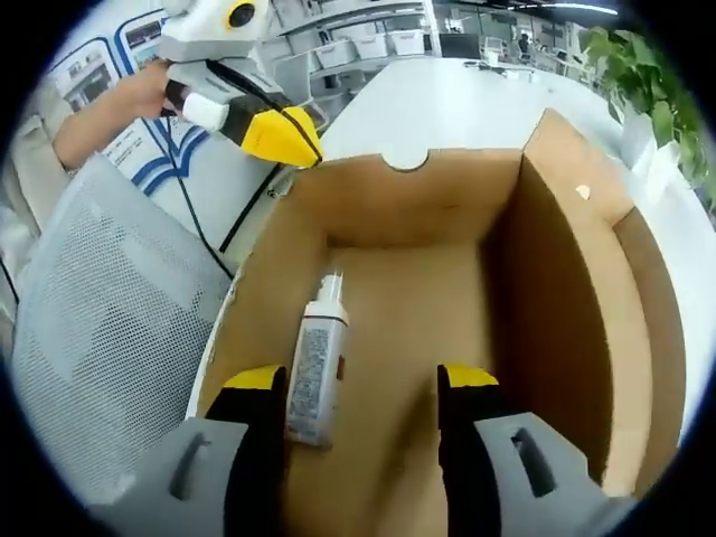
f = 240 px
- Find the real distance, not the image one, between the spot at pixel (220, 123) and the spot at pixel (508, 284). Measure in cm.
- 21.2 centimeters
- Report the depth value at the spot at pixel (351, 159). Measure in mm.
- 134 millimeters
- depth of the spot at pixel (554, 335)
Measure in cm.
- 7.8 centimeters
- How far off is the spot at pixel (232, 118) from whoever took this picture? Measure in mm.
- 105 millimeters
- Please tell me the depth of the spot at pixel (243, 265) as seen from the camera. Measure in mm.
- 108 millimeters
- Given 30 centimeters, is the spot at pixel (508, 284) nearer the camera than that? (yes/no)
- yes
